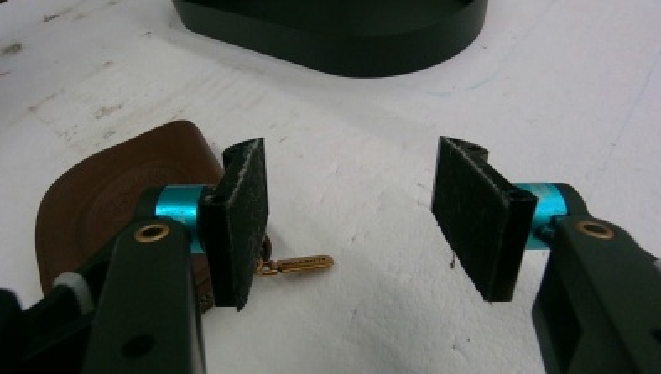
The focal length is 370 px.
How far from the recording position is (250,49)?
0.29m

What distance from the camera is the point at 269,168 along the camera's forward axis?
200mm

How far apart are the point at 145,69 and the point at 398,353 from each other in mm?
286

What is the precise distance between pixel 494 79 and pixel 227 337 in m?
0.20

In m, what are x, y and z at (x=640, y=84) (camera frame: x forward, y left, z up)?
(0.198, -0.166, 0.055)

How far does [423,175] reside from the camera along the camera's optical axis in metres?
0.18

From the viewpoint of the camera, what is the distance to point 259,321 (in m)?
0.15

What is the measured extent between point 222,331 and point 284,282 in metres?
0.03

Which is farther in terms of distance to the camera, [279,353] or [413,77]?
[413,77]

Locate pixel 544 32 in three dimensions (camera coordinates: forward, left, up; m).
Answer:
(0.242, -0.141, 0.102)

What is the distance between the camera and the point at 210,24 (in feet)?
0.97

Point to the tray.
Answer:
[336,27]

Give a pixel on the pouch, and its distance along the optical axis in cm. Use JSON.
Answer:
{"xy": [109, 193], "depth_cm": 16.5}

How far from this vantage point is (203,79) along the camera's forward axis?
0.884 ft

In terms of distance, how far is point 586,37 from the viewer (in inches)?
9.10

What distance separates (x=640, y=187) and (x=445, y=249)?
0.09m

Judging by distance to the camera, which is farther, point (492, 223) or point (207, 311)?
point (207, 311)

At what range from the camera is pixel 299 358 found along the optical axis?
0.442 ft

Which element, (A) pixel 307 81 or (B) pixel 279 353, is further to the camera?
(A) pixel 307 81
